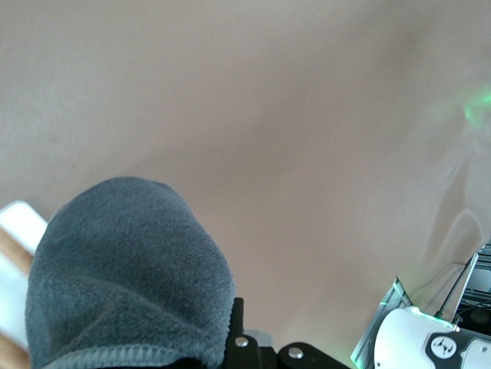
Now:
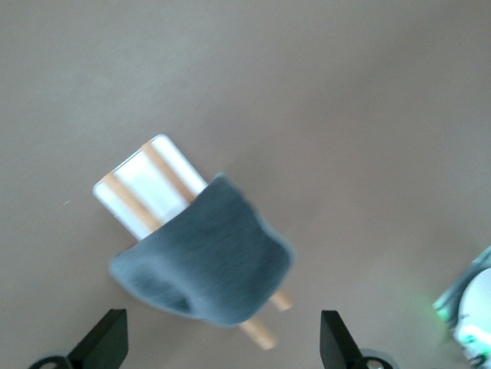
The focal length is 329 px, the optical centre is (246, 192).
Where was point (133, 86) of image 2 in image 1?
out of view
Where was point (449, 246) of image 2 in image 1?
[357, 294]
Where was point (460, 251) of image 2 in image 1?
[367, 297]
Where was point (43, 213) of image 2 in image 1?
out of view
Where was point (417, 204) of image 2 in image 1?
[324, 255]
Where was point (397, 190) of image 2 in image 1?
[305, 243]
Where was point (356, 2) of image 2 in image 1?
[249, 58]
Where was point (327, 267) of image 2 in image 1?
hidden
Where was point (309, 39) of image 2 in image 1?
[204, 92]
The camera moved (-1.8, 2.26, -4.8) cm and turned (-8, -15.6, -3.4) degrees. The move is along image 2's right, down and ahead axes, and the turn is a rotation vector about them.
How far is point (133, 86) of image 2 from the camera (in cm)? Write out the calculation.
Same point in image 1: out of view, so can't triangulate
Estimated depth ≈ 38.7 cm
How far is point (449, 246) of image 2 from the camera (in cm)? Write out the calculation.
Same point in image 1: (357, 294)
Lens distortion: small
Without the rotation = (357, 294) rotated by (8, 15.6, 3.4) degrees = (457, 265)
Parallax in y = 265 - 246 = 19 px
Pixels from centre = 265 - 192 = 73 px
Depth = (focal length · move down - pixels from centre · move ahead) / parallax = (329 · 2.26 - 73 · (-4.8)) / 19 = (743.54 - (-350.4)) / 19 = 1093.94 / 19 = 57.6 cm
